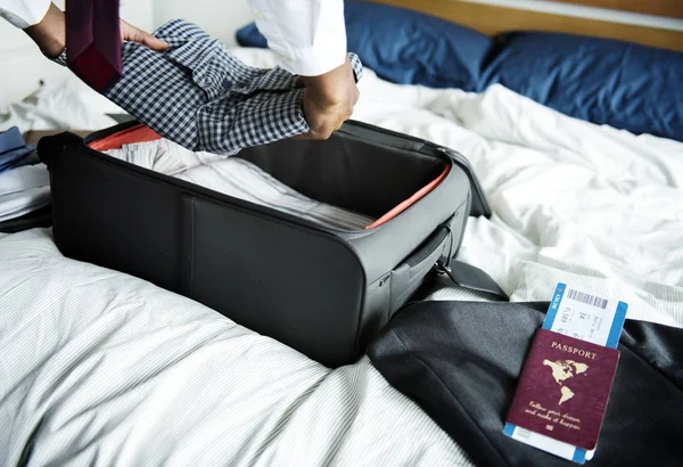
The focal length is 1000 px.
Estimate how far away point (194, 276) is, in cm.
122.8
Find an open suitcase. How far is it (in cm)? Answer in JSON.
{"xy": [270, 240], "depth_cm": 115.4}
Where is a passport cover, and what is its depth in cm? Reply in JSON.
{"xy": [564, 388], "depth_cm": 108.3}
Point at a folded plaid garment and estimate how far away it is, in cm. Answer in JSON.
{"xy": [208, 92], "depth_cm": 123.4}
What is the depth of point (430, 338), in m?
1.105
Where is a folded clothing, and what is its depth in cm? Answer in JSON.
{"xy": [236, 180], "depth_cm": 142.0}
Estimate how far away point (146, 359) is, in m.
1.105
